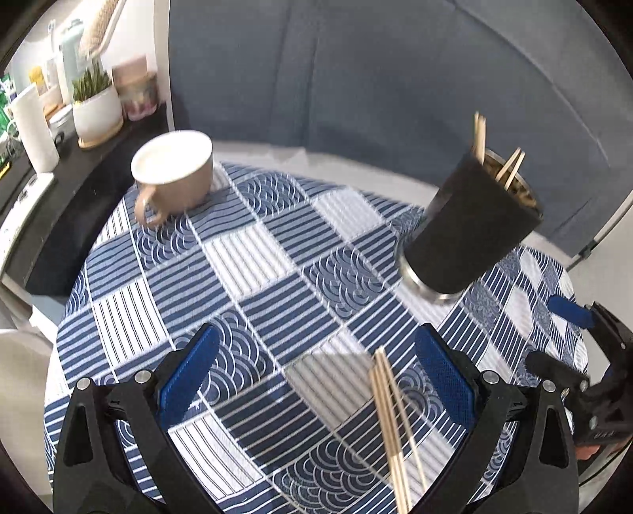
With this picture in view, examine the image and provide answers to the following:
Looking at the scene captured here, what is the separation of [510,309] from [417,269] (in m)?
0.208

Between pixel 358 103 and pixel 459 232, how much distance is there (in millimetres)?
227

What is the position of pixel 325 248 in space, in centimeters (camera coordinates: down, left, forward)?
(-1.0, -1.2, 27.5)

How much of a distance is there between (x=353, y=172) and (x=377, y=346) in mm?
290

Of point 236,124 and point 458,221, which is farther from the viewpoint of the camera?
point 236,124

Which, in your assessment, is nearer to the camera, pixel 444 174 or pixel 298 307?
pixel 298 307

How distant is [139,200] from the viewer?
187 mm

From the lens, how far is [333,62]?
0.797 ft

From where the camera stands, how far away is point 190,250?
235 millimetres

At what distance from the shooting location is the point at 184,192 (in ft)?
0.743

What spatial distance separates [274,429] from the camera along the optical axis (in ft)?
0.533

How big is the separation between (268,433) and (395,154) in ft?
1.329

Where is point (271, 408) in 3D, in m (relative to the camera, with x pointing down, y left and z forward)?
(0.126, 0.037, 0.173)

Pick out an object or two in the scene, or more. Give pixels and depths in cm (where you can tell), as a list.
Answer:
- beige mug (174, 178): 20.3 cm
- dark shelf (66, 204)
- grey-blue backdrop (356, 79): 26.1 cm
- table (253, 253): 25.1 cm

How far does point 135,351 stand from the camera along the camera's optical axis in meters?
0.166

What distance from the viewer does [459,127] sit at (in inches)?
11.37

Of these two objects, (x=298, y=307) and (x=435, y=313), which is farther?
(x=435, y=313)

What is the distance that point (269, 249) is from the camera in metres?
0.258
